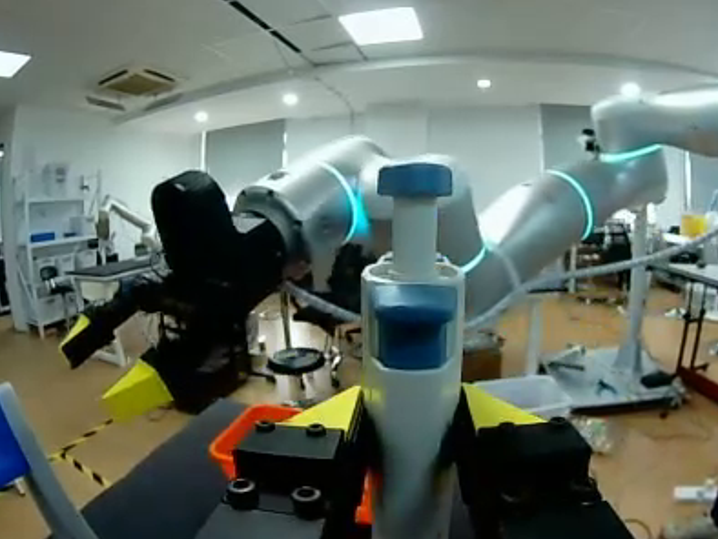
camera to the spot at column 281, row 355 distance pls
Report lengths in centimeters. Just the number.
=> 209
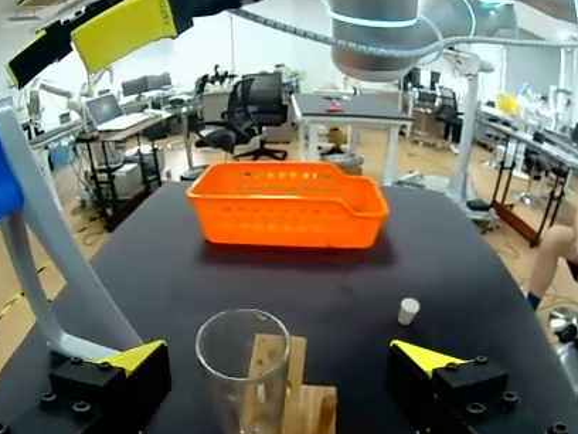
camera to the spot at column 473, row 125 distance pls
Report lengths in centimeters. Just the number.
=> 196
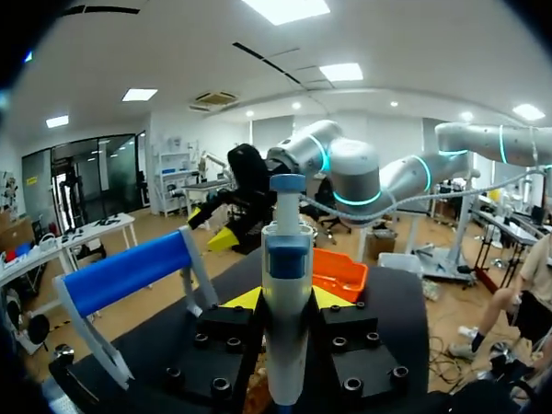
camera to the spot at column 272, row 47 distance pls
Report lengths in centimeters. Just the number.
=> 183
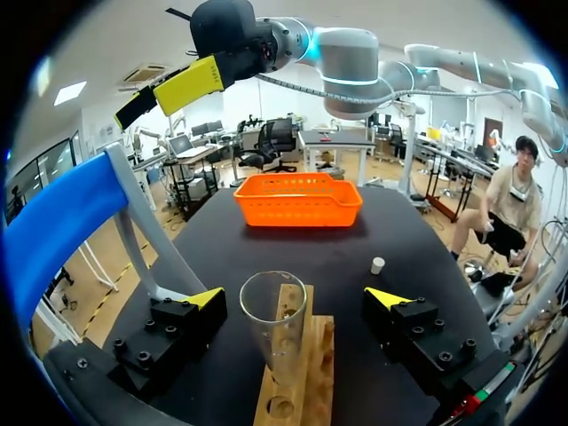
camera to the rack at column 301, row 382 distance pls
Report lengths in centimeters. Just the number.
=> 11
